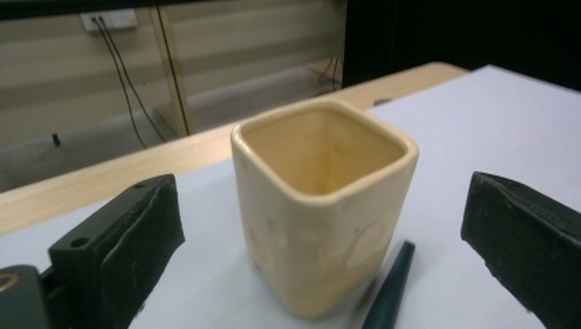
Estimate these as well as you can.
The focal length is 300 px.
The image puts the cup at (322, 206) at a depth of 0.12 m.
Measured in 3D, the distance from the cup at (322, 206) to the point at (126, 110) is 1.36 m.
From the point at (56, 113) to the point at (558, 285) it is 1.42 m.
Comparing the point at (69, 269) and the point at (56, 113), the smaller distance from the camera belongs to the point at (69, 269).
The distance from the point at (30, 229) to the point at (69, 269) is 0.26 m.
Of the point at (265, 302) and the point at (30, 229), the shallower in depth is the point at (265, 302).
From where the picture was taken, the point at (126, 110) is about 1.26 m away.
